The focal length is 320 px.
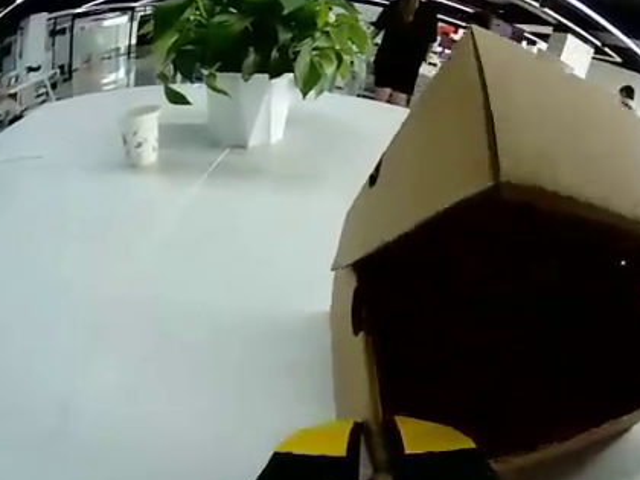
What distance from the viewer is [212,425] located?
0.171 meters

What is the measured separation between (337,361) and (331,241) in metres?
0.163

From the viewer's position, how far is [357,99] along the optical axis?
3.125ft

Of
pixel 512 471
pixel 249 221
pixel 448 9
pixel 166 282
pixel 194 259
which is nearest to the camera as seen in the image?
pixel 512 471

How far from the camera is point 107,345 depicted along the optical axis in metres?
0.204

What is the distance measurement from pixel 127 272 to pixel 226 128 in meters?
0.306

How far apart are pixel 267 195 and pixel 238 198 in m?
0.036

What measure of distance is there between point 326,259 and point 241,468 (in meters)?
0.203

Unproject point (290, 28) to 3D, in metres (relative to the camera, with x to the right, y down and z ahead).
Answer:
(-0.055, -0.295, 0.379)

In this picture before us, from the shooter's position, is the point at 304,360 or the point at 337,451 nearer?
the point at 337,451

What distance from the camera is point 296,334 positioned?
0.778 ft

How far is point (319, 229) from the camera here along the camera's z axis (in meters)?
0.349

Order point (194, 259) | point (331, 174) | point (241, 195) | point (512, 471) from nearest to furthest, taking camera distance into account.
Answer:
point (512, 471) → point (194, 259) → point (241, 195) → point (331, 174)

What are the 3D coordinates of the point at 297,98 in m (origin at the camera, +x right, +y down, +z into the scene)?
(-0.076, -0.406, 0.863)

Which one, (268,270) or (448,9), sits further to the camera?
(448,9)

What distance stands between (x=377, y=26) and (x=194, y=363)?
2.951 meters

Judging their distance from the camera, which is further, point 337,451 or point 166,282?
point 166,282

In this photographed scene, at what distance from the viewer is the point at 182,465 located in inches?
5.75

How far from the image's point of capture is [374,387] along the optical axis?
113 millimetres

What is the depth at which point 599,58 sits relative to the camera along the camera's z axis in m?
3.896

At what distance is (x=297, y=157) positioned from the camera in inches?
19.71

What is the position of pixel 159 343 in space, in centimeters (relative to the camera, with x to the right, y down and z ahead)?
(-12.6, 7.3, 21.5)

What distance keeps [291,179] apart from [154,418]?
340mm
